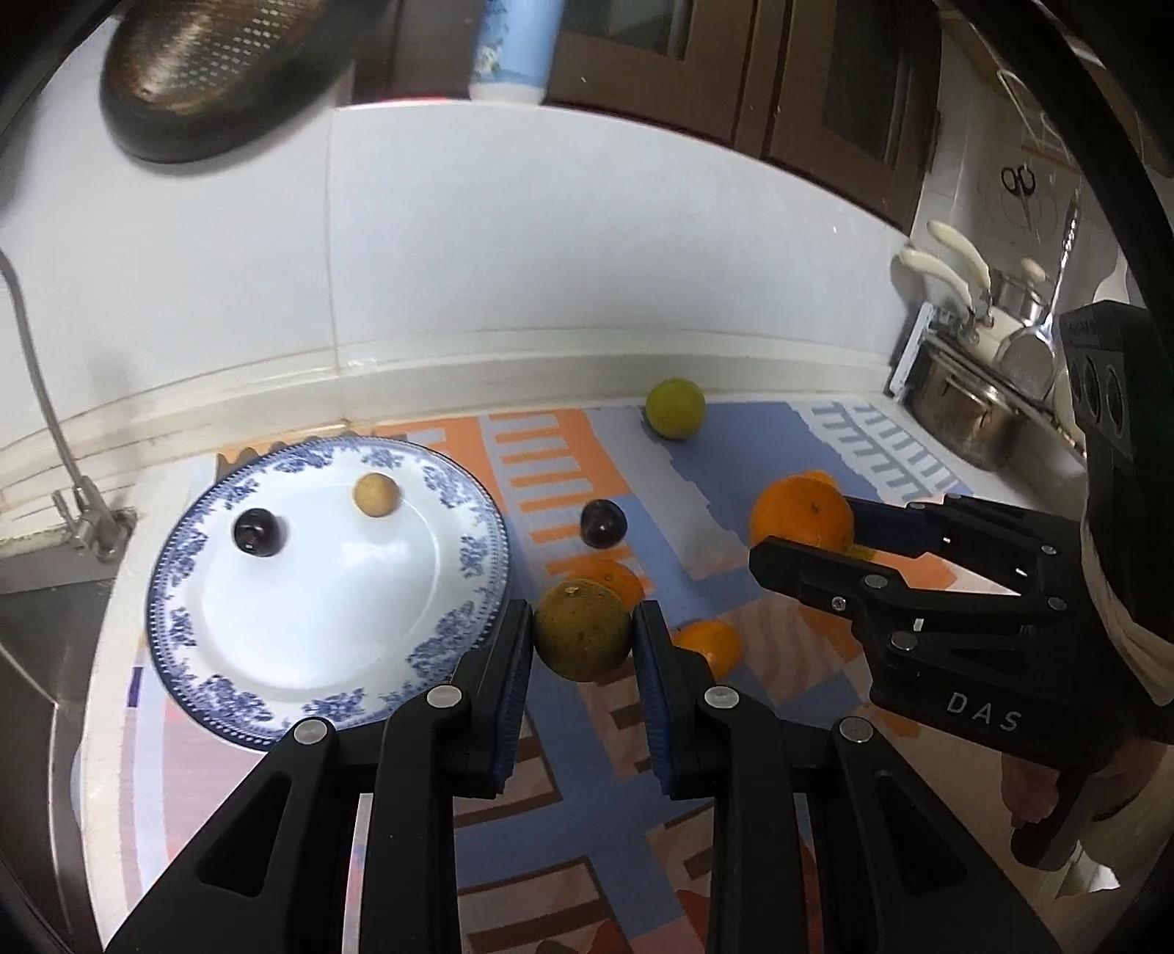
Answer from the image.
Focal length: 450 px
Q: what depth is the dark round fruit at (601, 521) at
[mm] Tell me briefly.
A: The depth is 249 millimetres.
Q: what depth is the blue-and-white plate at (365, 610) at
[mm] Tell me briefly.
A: The depth is 201 millimetres.
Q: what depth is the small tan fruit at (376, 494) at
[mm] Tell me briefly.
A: The depth is 238 millimetres.
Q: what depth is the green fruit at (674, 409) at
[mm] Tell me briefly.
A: The depth is 337 millimetres.
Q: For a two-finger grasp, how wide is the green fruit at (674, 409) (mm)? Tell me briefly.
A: Somewhere near 48 millimetres.
